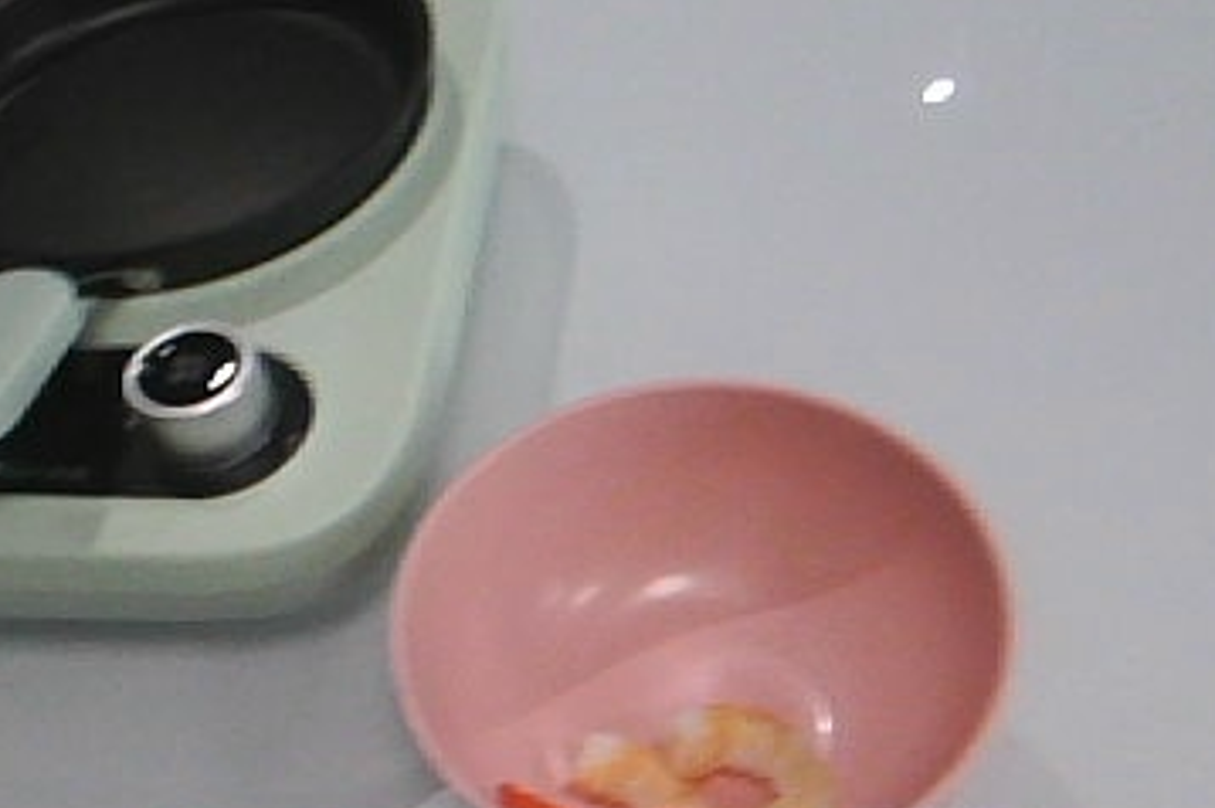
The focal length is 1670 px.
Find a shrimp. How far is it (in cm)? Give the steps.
Position in the image: (694, 792)
Opposite edges: (500, 789), (836, 789)
Span in pixels = 836 - 500 = 336 px
Physical span ≈ 7.5 cm
Distance = focal length * physical span / span in pixels = 1670 * 7.5 / 336 = 37.3 cm
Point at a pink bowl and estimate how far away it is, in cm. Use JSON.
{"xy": [707, 585], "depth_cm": 40.7}
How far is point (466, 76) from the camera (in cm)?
48.4
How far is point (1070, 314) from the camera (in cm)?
47.5
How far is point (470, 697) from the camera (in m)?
0.373
